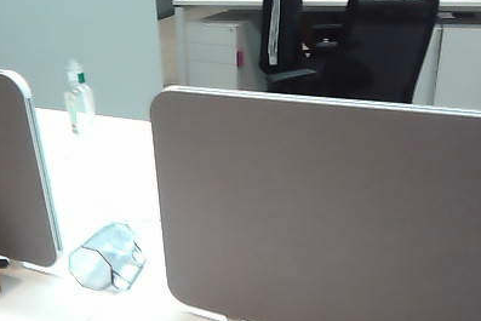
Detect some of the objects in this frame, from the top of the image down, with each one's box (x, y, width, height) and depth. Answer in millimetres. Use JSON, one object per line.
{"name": "white drawer cabinet", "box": [187, 12, 80, 79], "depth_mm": 3362}
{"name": "clear pump bottle", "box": [64, 59, 32, 74], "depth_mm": 1510}
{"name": "clear glass cup", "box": [69, 223, 76, 69], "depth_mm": 865}

